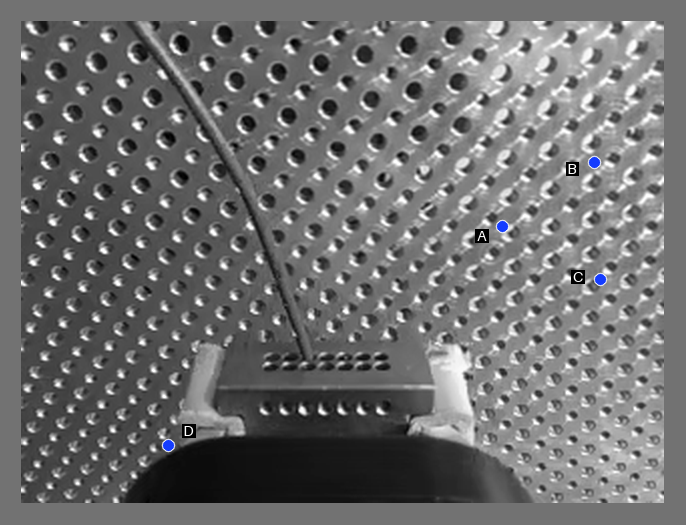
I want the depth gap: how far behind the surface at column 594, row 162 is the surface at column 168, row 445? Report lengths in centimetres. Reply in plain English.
Roughly 8.1 cm farther from the camera.
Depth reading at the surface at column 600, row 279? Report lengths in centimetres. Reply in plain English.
Depth: 33.2 cm.
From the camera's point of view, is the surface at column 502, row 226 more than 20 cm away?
yes
